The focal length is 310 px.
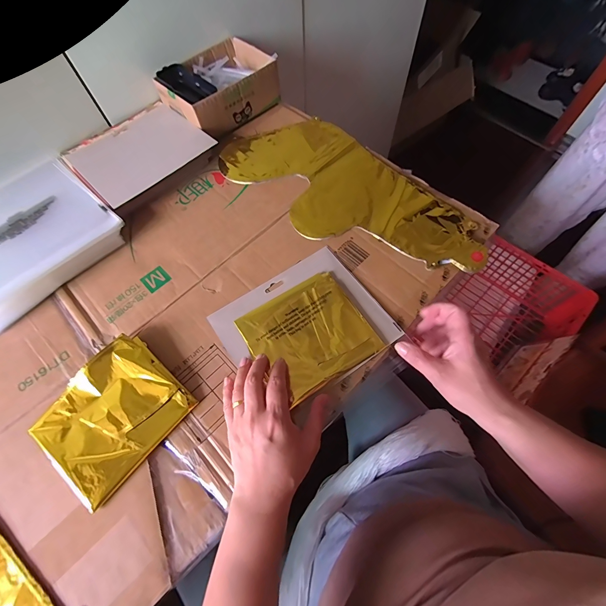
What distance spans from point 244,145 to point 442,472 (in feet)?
2.029

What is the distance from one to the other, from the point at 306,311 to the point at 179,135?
38.8 centimetres

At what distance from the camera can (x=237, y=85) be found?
52.4 centimetres

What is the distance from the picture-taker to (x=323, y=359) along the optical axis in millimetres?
368

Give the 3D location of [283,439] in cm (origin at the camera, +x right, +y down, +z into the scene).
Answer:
(-1.8, 13.1, 29.4)

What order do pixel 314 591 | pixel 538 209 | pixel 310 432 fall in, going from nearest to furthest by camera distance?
pixel 310 432 < pixel 314 591 < pixel 538 209

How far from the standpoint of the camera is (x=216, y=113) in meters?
0.527

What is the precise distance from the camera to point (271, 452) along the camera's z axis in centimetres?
28.8

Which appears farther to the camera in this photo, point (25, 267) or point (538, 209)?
point (538, 209)

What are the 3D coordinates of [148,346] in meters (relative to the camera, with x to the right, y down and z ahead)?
(-0.197, 0.055, 0.391)

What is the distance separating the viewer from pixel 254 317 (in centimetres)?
39.6

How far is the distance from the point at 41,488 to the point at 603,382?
3.469ft

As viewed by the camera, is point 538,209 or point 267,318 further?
point 538,209

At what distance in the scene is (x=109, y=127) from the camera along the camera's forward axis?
554 millimetres

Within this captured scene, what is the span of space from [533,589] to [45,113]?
0.868 m

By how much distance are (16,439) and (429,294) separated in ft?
1.754

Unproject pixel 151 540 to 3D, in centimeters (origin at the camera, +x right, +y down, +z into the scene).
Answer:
(-15.1, 23.5, 30.4)

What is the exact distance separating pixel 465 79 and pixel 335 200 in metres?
1.618

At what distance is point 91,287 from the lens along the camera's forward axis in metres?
0.441

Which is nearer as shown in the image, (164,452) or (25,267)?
(164,452)

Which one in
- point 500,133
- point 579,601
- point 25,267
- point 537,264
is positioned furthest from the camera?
point 500,133

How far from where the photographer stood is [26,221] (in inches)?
18.39

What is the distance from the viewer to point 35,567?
0.991 ft
